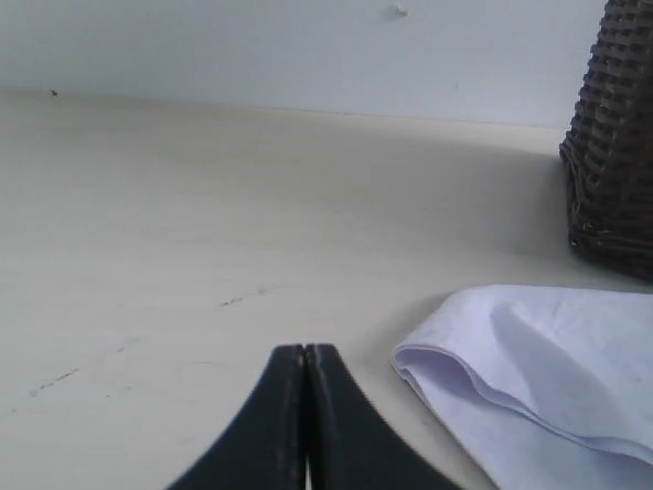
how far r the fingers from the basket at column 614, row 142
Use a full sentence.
From the fingertips, the distance to the basket at column 614, row 142 comes to 393 mm.
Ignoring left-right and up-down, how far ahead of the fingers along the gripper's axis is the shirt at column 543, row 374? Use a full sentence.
Measured along the approach axis, the fingertips are short of the shirt at column 543, row 374 by 186 mm.
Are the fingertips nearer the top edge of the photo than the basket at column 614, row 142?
No.
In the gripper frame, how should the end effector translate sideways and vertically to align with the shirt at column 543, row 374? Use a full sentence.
The gripper should go 149 mm to the right and 124 mm down.
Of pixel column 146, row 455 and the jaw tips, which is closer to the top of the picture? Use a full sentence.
The jaw tips are closer to the top edge than pixel column 146, row 455.
